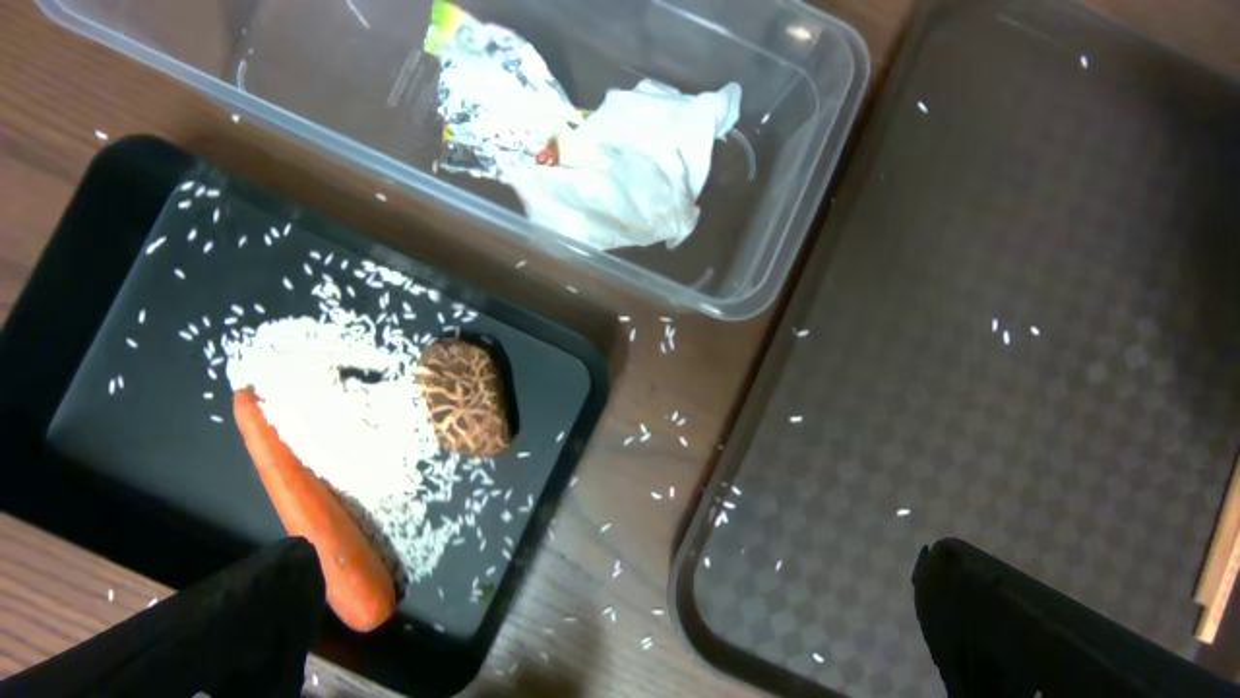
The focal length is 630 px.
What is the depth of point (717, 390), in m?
0.342
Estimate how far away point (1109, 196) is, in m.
0.351
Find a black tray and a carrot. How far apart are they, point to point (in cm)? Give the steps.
Black tray: at (130, 477), depth ≈ 32.9 cm
Carrot: at (316, 520), depth ≈ 31.0 cm
Difference in the image plane ≈ 11.0 cm
Depth difference = 32.9 − 31.0 = 1.9 cm
Distance = √(difference in the image plane² + depth difference²) = √(11.0² + 1.9²) = 11.2 cm
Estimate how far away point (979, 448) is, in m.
0.342
